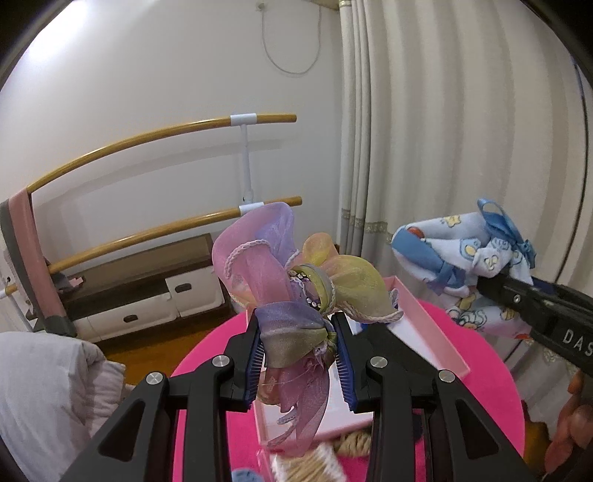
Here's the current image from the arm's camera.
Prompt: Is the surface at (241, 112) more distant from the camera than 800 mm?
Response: yes

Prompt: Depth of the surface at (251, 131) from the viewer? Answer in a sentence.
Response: The picture puts the surface at (251, 131) at a depth of 1229 mm.

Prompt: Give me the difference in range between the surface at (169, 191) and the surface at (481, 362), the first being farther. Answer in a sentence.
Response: The difference in camera distance, the surface at (169, 191) minus the surface at (481, 362), is 882 mm.

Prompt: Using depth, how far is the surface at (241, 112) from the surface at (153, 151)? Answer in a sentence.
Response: From the surface at (241, 112) to the surface at (153, 151) it is 549 mm.

